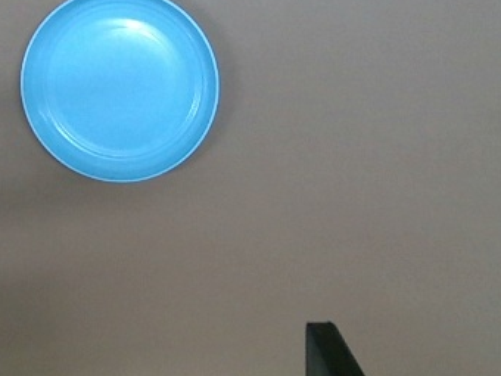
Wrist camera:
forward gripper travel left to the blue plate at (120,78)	17 in.
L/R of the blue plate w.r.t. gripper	Left.
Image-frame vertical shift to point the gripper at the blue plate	Up.
